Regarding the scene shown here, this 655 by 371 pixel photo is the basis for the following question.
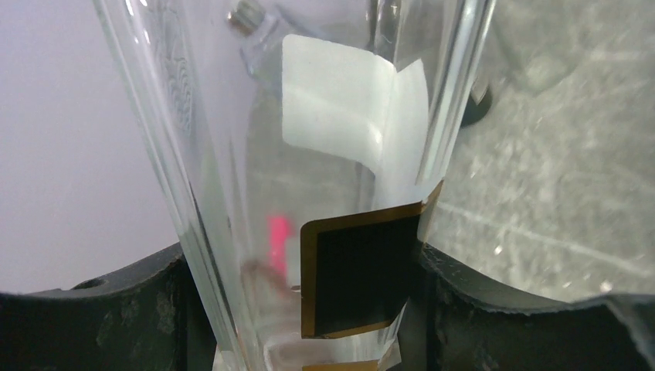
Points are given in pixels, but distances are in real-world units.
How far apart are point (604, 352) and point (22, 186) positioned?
1.949 feet

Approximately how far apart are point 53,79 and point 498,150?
0.601 m

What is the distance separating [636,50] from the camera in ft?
1.142

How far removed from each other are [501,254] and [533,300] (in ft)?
1.083

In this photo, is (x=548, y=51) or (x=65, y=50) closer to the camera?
(x=548, y=51)

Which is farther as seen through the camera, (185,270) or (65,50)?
(65,50)

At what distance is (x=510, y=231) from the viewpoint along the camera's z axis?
1.195 ft

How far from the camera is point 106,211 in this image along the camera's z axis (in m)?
0.503

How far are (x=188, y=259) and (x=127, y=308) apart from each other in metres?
0.033

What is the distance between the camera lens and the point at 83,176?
1.588 ft

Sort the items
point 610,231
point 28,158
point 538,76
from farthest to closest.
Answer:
point 28,158, point 538,76, point 610,231

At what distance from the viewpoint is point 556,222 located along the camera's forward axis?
1.117 ft

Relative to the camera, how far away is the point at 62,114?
0.467 metres

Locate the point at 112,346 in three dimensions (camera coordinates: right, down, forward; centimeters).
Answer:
(-4.1, 3.0, 6.3)

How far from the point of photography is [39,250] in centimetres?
44.6

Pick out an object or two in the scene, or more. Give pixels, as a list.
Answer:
- black-and-gold label [359,279]
- bottle [324,131]

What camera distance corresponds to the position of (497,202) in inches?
15.12

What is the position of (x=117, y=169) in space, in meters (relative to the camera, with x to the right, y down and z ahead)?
(-0.323, -0.028, 0.509)
